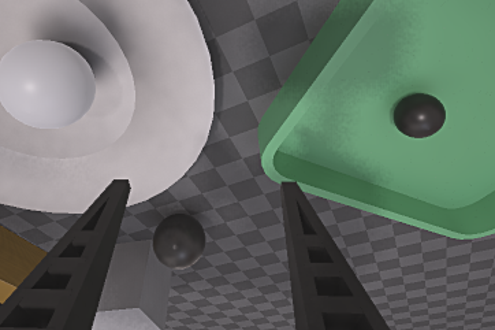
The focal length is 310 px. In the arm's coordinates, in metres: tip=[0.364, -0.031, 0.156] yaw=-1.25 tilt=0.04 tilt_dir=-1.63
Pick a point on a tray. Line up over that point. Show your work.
Tray: pixel (451, 58)
Spot straight below the gripper: (210, 76)
Offset right in the picture ≈ 0.131 m
Offset up in the picture ≈ 0.002 m
Picture right, in the arm's axes = (cos(yaw), sin(yaw)) = (cos(-1.25), sin(-1.25)) = (0.315, -0.949)
Picture up, in the arm's axes = (-sin(yaw), cos(yaw)) = (0.949, 0.315)
Move = offset right × picture right + offset up × picture up = 0.131 × (0.315, -0.949) + 0.002 × (0.949, 0.315) = (0.043, -0.124) m
Target = tip + move = (0.364, -0.031) + (0.043, -0.124) = (0.407, -0.155) m
Distance to move = √(0.043² + (-0.124)²) = 0.131 m
Lined up already (within 0.02 m)? 0.131 ≥ 0.02, so no
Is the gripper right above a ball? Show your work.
Ball: pixel (45, 84)
Spot straight below the gripper: (210, 76)
Offset right in the picture ≈ -0.070 m
Offset up in the picture ≈ 0.013 m, ignoring height (the point only appears below the landing spot because of the viewpoint)
Picture right, in the arm's axes = (cos(yaw), sin(yaw)) = (cos(-1.25), sin(-1.25)) = (0.315, -0.949)
Picture up, in the arm's axes = (-sin(yaw), cos(yaw)) = (0.949, 0.315)
Move = offset right × picture right + offset up × picture up = -0.070 × (0.315, -0.949) + 0.013 × (0.949, 0.315) = (-0.010, 0.071) m
Target = tip + move = (0.364, -0.031) + (-0.010, 0.071) = (0.354, 0.040) m
Distance to move = √((-0.010)² + 0.071²) = 0.072 m
Lined up (within 0.02 m)? 0.072 ≥ 0.02, so no
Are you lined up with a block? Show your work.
Block: pixel (133, 293)
Spot straight below the gripper: (210, 76)
Offset right in the picture ≈ -0.071 m
Offset up in the picture ≈ -0.181 m
Picture right, in the arm's axes = (cos(yaw), sin(yaw)) = (cos(-1.25), sin(-1.25)) = (0.315, -0.949)
Picture up, in the arm's axes = (-sin(yaw), cos(yaw)) = (0.949, 0.315)
Move = offset right × picture right + offset up × picture up = -0.071 × (0.315, -0.949) + (-0.181) × (0.949, 0.315) = (-0.194, 0.010) m
Target = tip + move = (0.364, -0.031) + (-0.194, 0.010) = (0.170, -0.021) m
Distance to move = √((-0.194)² + 0.010²) = 0.194 m
Lined up (within 0.02 m)? 0.194 ≥ 0.02, so no
